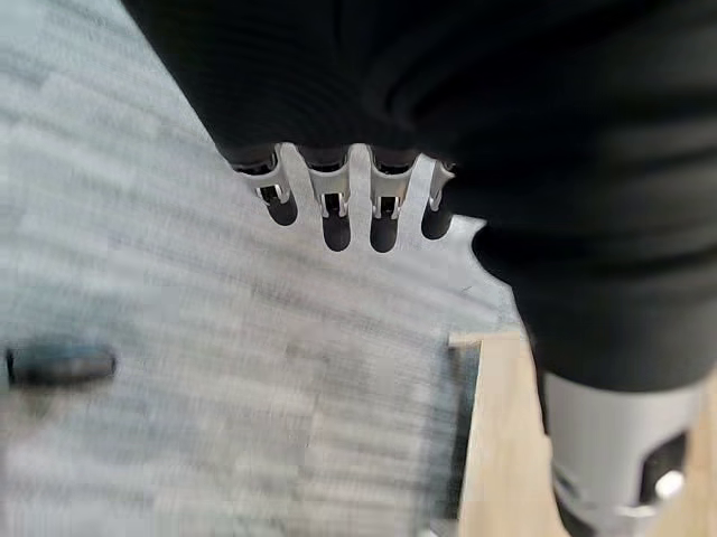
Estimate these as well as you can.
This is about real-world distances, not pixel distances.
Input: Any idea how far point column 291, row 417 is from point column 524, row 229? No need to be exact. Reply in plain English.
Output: My estimate is 54 centimetres.
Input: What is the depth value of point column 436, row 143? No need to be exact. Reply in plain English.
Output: Somewhere near 7 centimetres.
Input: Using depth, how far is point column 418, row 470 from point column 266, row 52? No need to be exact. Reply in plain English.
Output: Around 68 centimetres, point to point.
